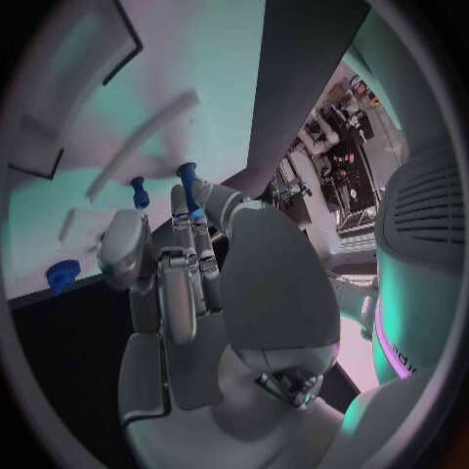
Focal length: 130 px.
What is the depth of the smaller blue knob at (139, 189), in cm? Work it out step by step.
Real span ~ 2.3 cm
Opposite edges: (138, 177), (142, 208)
Span in pixels = sqrt((142 - 138)**2 + (208 - 177)**2) = 31 px
Depth = focal length * real span / span in pixels = 130 * 2.3 / 31 = 9.6 cm
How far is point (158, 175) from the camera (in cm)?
11.0
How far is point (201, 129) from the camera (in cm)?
9.8
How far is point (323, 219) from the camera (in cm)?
255.2
